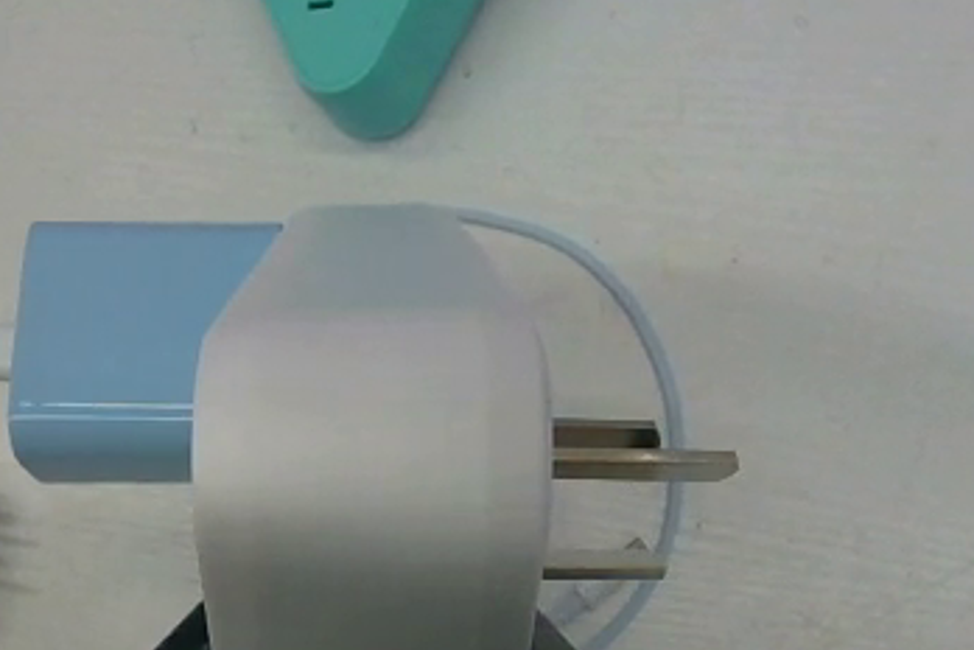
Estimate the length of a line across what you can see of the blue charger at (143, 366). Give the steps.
Real span ≈ 4.2 cm
Edges: (141, 479), (147, 224)
Span in the image = sqrt((147 - 141)^2 + (479 - 224)^2) = 255 px
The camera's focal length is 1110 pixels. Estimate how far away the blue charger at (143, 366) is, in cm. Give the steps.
Depth = focal length * real span / span in the image = 1110 * 4.2 / 255 = 18.3 cm
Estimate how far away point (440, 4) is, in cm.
28.7
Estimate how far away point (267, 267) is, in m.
0.118
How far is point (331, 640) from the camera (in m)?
0.099
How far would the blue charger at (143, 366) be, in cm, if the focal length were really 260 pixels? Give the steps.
Depth = focal length * real span / span in the image = 260 * 4.2 / 255 = 4.3 cm
